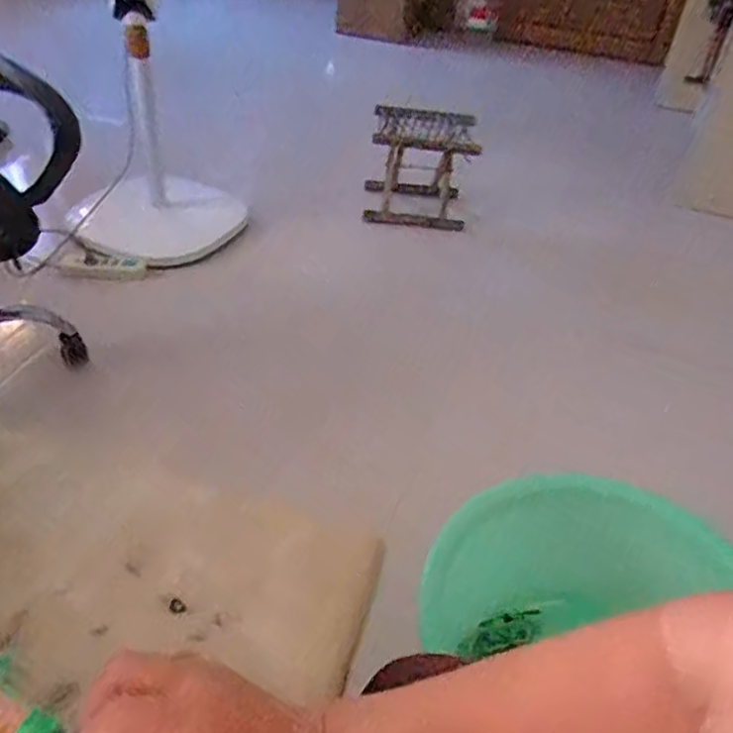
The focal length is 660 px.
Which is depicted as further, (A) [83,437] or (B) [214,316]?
(B) [214,316]

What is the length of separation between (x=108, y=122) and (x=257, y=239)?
0.510 meters

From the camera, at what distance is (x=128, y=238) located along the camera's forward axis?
178.3 centimetres

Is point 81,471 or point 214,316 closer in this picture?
point 81,471

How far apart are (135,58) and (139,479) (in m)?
0.899

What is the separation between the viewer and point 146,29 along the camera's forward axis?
4.468 ft

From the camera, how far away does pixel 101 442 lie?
136.9 centimetres

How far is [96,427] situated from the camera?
137.6 cm

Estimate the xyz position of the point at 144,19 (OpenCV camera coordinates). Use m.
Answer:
(-0.452, -0.705, 1.343)

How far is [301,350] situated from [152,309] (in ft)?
1.532

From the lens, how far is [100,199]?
5.594ft

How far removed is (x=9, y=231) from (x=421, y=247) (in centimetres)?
111.0

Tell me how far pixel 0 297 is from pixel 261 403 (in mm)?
858

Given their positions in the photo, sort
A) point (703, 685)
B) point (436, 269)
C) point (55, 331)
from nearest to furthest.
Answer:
point (703, 685) → point (55, 331) → point (436, 269)

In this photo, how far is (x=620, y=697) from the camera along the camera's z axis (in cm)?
33.3

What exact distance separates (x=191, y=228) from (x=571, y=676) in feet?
5.272

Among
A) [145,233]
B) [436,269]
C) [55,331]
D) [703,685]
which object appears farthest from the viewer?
[436,269]

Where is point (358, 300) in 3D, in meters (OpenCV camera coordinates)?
(-0.026, -0.201, 2.013)

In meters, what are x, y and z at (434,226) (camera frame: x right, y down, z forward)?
(0.191, -0.394, 1.858)

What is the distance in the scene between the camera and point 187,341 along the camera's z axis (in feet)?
6.312

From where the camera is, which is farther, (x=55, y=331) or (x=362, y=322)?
(x=362, y=322)

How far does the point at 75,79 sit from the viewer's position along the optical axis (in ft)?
4.970

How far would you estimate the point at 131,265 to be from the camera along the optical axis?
149.6cm
